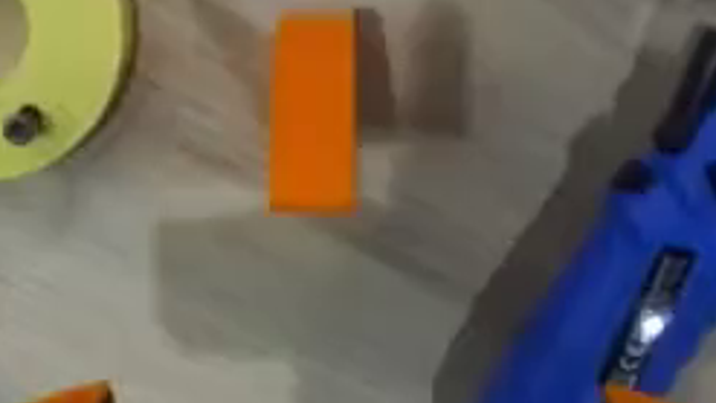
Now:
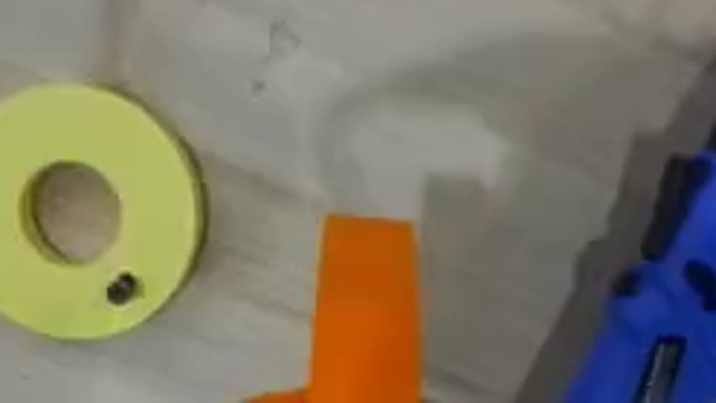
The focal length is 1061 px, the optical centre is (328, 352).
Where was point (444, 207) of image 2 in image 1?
[425, 58]
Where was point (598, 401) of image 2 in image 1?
[583, 308]
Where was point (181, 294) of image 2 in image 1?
[97, 136]
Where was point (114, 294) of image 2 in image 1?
[14, 129]
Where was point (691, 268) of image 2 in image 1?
[714, 169]
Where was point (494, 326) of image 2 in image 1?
[468, 208]
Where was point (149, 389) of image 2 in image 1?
[53, 247]
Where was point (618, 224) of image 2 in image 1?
[628, 102]
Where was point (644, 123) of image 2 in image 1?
out of view
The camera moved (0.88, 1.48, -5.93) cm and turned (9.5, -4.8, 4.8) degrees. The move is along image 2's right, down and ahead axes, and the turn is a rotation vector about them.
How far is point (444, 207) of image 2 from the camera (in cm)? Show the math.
Match in image 1: (425, 58)
Lens distortion: small
Without the rotation = (425, 58) rotated by (-9.5, 4.8, -4.8) degrees = (494, 228)
Disparity in x = 494 − 444 = 50 px
Pixels from centre = 494 − 328 = 166 px
Depth = (focal length × move right − pixels from centre × move ahead) ÷ disparity = (1061 × 0.88 − 166 × (-5.93)) ÷ 50 = (933.68 − (-984.38)) ÷ 50 = 1918.06 ÷ 50 = 38.4 cm
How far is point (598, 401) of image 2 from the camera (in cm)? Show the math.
Match in image 1: (583, 308)
Lens distortion: small
Without the rotation = (583, 308) rotated by (-9.5, 4.8, -4.8) degrees = (684, 460)
Disparity in x = 684 − 598 = 86 px
Pixels from centre = 684 − 328 = 356 px
Depth = (focal length × move right − pixels from centre × move ahead) ÷ disparity = (1061 × 0.88 − 356 × (-5.93)) ÷ 86 = (933.68 − (-2111.08)) ÷ 86 = 3044.76 ÷ 86 = 35.4 cm
